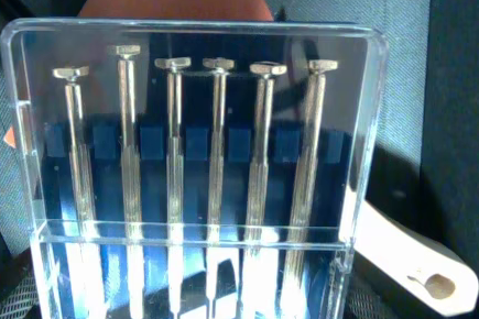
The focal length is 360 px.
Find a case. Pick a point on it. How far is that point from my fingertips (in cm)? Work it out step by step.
Where the fingertips would meet: pixel (194, 262), depth ≈ 9.5 cm
Case: pixel (196, 123), depth ≈ 7.4 cm
Forward = object depth - fingertip depth = 7.4 - 9.5 = -2.1 cm
Right of the fingertips ≈ 0.1 cm
Down from the fingertips ≈ -3.6 cm
Total distance = sqrt(forward^2 + right^2 + down^2) = sqrt((-2.1)^2 + 0.1^2 + (-3.6)^2) = 4.2 cm
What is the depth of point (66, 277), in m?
0.082
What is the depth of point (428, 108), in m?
0.150
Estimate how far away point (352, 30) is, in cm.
6.7
